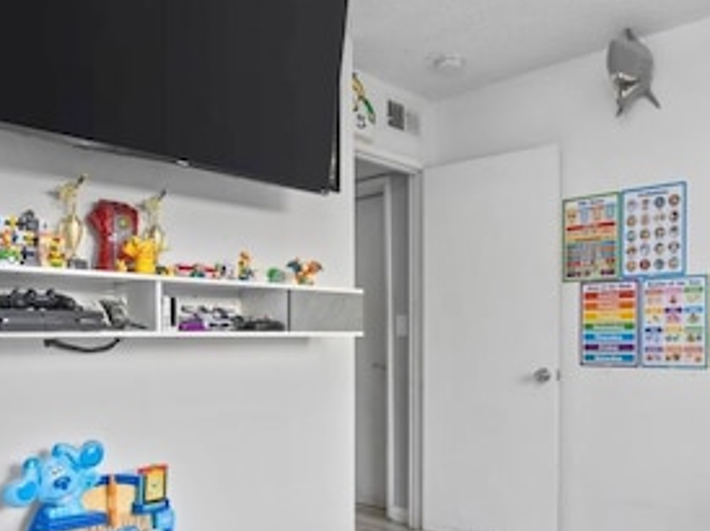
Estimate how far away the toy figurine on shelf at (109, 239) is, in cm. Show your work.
Edge pixels: (112, 200), (112, 270)
Real span ≈ 21.4 cm
Span in the image = 270 − 200 = 70 px
Focal length ≈ 710 px
Distance from the camera = focal length × real span / span in the image = 710 × 21.4 / 70 = 217.1 cm
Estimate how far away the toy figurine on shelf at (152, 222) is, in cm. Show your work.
Edge pixels: (157, 191), (157, 263)
Real span ≈ 23.1 cm
Span in the image = 263 − 191 = 72 px
Distance from the camera = focal length × real span / span in the image = 710 × 23.1 / 72 = 227.8 cm
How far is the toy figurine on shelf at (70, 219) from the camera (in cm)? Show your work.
Edge pixels: (71, 179), (67, 264)
Real span ≈ 24.8 cm
Span in the image = √((71 − 67)² + (264 − 179)²) = 85 px
Distance from the camera = focal length × real span / span in the image = 710 × 24.8 / 85 = 207.2 cm
